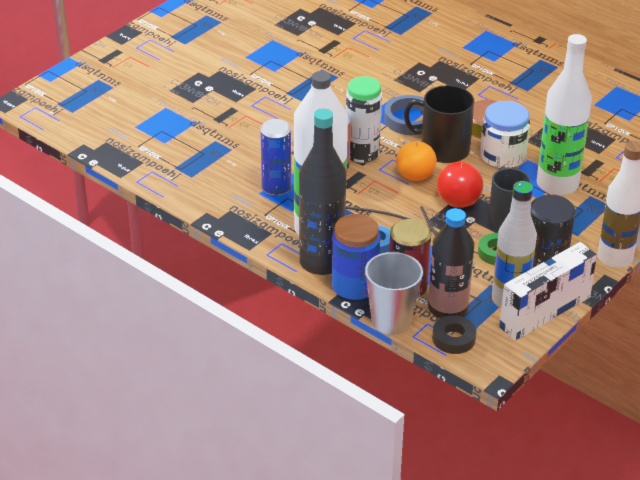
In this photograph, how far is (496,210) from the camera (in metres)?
2.622

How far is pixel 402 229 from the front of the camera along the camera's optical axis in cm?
245.3

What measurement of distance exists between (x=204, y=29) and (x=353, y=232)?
33.63 inches

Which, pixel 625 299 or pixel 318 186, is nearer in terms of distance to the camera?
pixel 318 186

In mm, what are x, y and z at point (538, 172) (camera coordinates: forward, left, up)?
(2730, -389, 120)

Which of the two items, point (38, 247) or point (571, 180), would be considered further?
point (571, 180)

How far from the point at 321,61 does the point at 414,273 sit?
29.44 inches

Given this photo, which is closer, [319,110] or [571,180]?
[319,110]

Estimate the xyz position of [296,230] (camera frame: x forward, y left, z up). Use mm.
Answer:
(2631, 40, 16)

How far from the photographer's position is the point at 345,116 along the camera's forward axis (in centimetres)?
248.8

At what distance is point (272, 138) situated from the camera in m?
2.627

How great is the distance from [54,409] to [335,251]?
62.1cm

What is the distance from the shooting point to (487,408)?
11.601ft

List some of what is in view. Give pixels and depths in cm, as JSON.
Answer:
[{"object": "cup", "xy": [393, 290], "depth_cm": 236.5}, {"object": "bottle", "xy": [565, 124], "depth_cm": 262.2}]

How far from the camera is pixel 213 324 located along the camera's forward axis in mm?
2220

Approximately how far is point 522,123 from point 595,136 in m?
0.205

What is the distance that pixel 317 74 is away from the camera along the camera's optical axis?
8.042ft

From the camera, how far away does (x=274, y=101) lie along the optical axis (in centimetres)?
293.2
